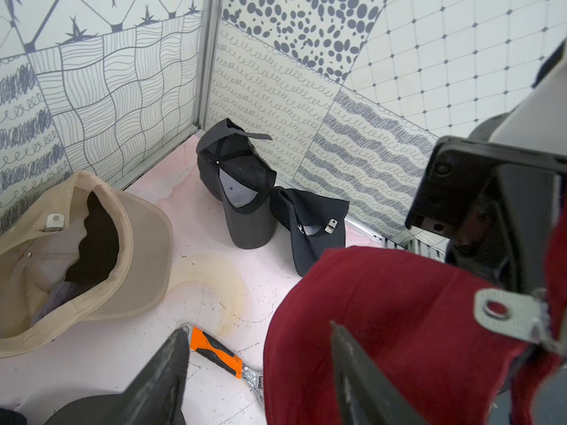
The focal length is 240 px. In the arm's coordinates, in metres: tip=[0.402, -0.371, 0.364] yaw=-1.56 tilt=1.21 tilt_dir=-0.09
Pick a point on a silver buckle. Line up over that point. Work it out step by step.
Silver buckle: pixel (509, 313)
Spot straight below the gripper: (198, 408)
Offset right in the picture ≈ 0.075 m
Offset up in the picture ≈ 0.002 m
Picture right, in the arm's axes = (cos(yaw), sin(yaw)) = (cos(-1.56), sin(-1.56)) = (0.011, -1.000)
Picture up, in the arm's axes = (-sin(yaw), cos(yaw)) = (1.000, 0.011)
Move = offset right * picture right + offset up * picture up = 0.075 * (0.011, -1.000) + 0.002 * (1.000, 0.011) = (0.003, -0.075) m
Goal = tip + move = (0.402, -0.371) + (0.003, -0.075) = (0.405, -0.446) m
Length of the move = sqrt(0.003^2 + (-0.075)^2) = 0.075 m
Lined up before moving (within 0.02 m)? 0.075 >= 0.02, so no
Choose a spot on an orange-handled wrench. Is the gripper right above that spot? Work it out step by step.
Orange-handled wrench: pixel (218, 349)
Spot straight below the gripper: (198, 408)
Offset right in the picture ≈ 0.018 m
Offset up in the picture ≈ 0.070 m
Picture right, in the arm's axes = (cos(yaw), sin(yaw)) = (cos(-1.56), sin(-1.56)) = (0.011, -1.000)
Picture up, in the arm's axes = (-sin(yaw), cos(yaw)) = (1.000, 0.011)
Move = offset right * picture right + offset up * picture up = 0.018 * (0.011, -1.000) + 0.070 * (1.000, 0.011) = (0.070, -0.017) m
Goal = tip + move = (0.402, -0.371) + (0.070, -0.017) = (0.472, -0.388) m
Length of the move = sqrt(0.070^2 + (-0.017)^2) = 0.072 m
Lined up (within 0.02 m)? 0.072 >= 0.02, so no
